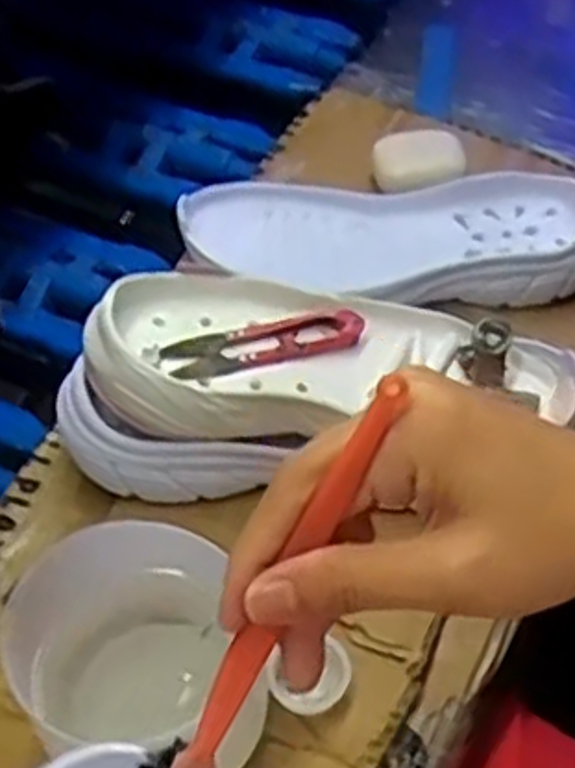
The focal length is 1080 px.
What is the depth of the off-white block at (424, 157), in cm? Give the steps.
Edges: (371, 169), (464, 150)
Real size ≈ 6.0 cm
Apparent size = √((464 - 371)² + (169 - 150)²) = 95 px
Depth = focal length × real size / apparent size = 1080 × 6.0 / 95 = 68.2 cm
